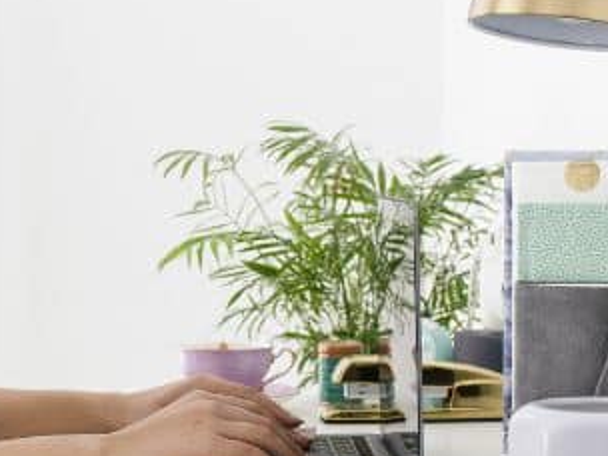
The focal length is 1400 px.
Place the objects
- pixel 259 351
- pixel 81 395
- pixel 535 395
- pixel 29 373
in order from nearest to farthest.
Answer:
1. pixel 535 395
2. pixel 81 395
3. pixel 259 351
4. pixel 29 373

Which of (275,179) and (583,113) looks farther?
(275,179)

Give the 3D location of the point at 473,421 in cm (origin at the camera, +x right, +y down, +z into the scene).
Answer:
(18, 21, 151)

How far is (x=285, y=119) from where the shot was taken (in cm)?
314

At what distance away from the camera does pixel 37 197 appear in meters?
3.09

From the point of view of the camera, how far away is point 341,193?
1.78 meters

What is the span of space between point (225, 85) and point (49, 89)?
393 millimetres

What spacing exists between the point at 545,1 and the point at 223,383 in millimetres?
473

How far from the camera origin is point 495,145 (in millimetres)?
2623

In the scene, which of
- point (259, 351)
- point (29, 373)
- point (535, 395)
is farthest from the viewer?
point (29, 373)

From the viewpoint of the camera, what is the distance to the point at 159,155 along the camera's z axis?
311 cm

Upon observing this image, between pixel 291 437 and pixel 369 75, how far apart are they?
2.07m

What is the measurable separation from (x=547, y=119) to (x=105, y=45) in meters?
1.27

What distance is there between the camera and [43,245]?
122 inches

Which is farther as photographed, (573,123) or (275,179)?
(275,179)

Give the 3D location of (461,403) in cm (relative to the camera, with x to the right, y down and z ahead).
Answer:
(17, 19, 152)

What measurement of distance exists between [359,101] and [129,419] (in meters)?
1.94

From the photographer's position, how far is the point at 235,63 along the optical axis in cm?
314

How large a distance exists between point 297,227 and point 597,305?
825mm

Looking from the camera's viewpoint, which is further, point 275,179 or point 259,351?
point 275,179

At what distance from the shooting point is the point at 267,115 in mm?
3134

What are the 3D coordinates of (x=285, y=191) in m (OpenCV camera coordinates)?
(-0.04, -0.08, 3.12)

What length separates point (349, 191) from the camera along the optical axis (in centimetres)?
177
